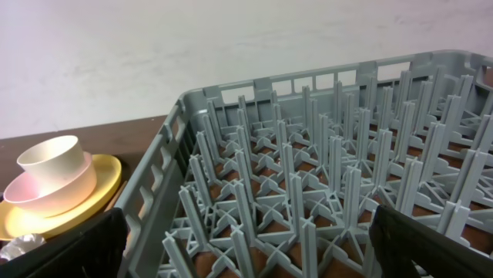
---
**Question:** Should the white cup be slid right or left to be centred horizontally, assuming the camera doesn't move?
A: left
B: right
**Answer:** B

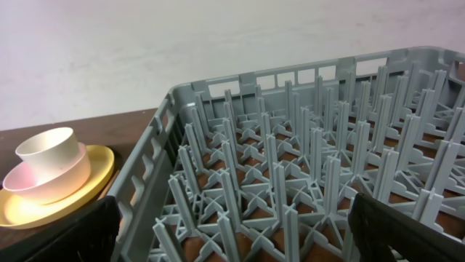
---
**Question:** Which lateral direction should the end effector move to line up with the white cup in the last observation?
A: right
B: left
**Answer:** B

